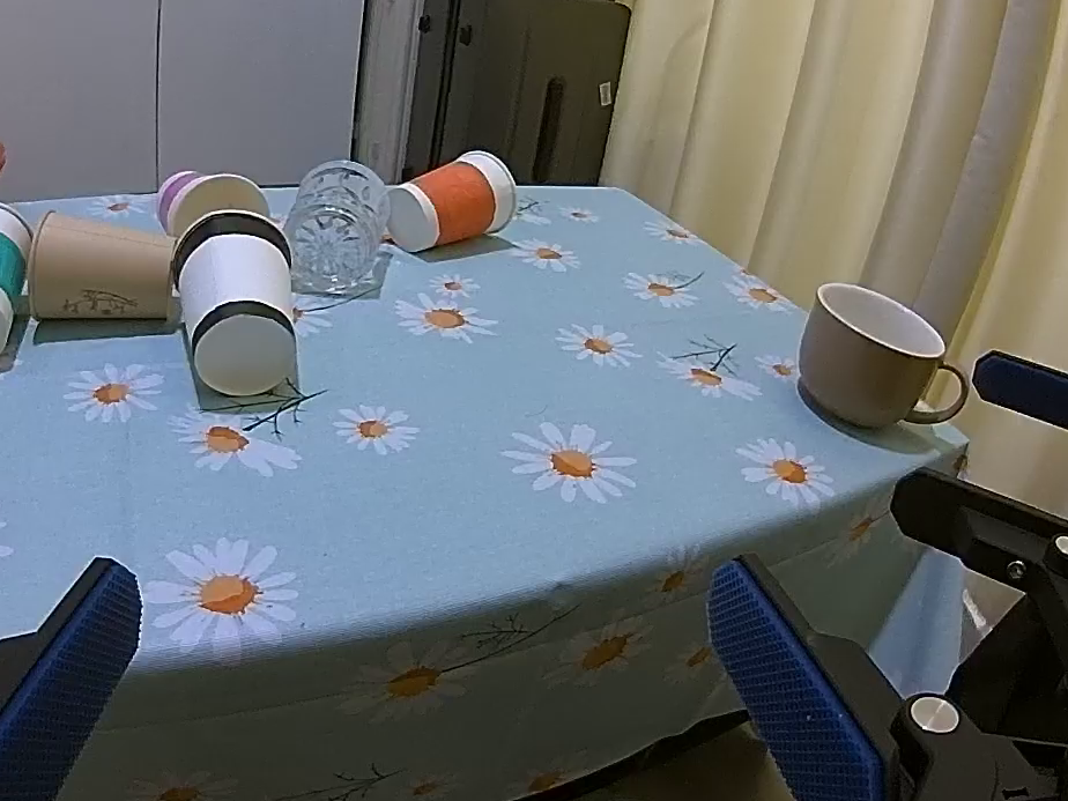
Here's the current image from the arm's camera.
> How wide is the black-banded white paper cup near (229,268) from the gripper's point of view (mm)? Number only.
61
